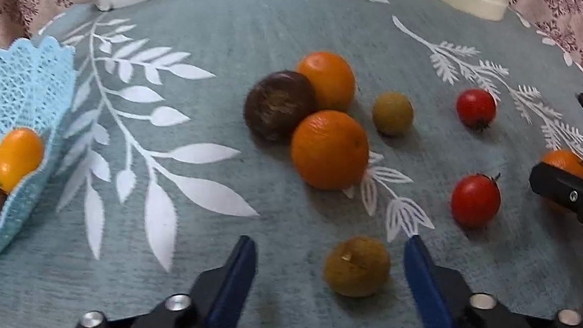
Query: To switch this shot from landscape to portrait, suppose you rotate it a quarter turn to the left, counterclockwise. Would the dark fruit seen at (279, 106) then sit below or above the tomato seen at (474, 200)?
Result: below
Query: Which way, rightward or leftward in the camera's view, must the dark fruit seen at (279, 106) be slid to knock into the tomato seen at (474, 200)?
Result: rightward
